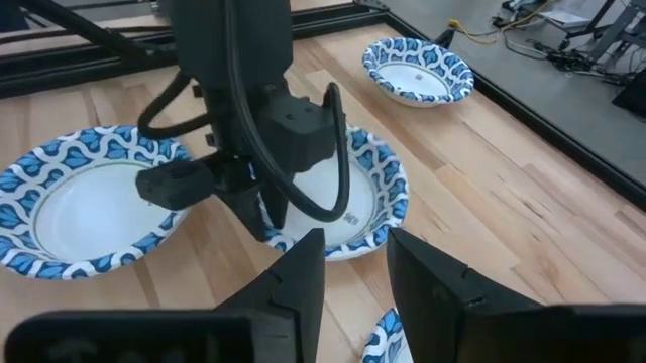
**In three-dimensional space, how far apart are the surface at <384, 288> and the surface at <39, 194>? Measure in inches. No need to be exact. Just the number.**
14

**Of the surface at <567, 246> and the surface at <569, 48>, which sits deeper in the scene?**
surface at <569, 48>

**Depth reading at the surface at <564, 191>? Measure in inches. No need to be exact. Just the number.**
18

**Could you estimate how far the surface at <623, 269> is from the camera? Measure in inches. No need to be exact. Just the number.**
15

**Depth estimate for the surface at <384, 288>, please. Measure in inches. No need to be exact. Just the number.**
13

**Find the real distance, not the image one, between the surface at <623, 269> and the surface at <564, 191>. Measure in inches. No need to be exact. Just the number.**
5

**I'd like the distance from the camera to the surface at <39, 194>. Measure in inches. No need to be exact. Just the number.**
13

